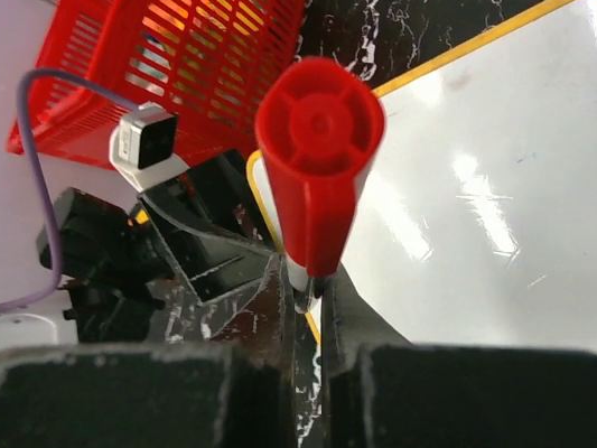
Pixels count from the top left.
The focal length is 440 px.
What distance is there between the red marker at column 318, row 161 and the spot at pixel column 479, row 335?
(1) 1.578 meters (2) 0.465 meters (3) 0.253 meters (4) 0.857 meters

(3) 0.253 meters

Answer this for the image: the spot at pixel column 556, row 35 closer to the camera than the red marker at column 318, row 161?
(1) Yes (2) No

(2) No

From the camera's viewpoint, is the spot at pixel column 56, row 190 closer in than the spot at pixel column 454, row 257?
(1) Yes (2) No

(2) No

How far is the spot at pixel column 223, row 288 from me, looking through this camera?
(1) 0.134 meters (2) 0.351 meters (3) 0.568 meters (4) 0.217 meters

(2) 0.351 meters

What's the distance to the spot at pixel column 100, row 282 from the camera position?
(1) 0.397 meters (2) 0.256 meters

(1) 0.397 meters

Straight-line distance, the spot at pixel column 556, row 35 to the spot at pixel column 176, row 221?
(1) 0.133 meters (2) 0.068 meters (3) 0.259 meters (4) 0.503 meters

(3) 0.259 meters

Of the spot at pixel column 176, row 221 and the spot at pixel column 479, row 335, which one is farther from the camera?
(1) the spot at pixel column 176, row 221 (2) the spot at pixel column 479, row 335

(1) the spot at pixel column 176, row 221

